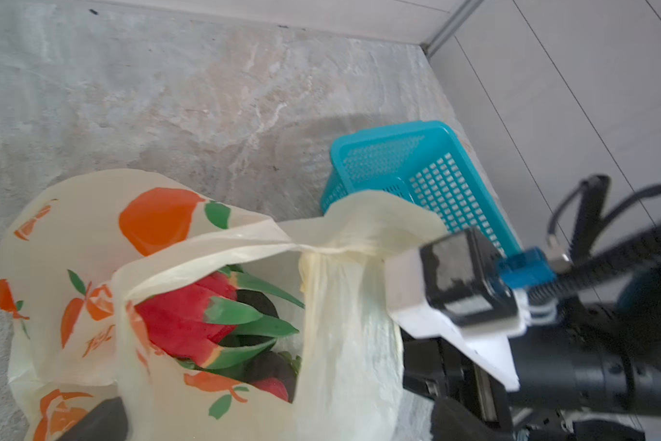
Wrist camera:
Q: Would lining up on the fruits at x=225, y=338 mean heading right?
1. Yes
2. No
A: 2
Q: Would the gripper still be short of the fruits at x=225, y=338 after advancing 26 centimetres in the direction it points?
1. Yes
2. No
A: 2
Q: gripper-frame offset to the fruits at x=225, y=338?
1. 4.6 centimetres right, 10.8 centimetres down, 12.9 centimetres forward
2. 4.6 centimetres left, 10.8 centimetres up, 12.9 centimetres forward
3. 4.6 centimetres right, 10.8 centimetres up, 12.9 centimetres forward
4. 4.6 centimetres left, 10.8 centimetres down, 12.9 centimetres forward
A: 4
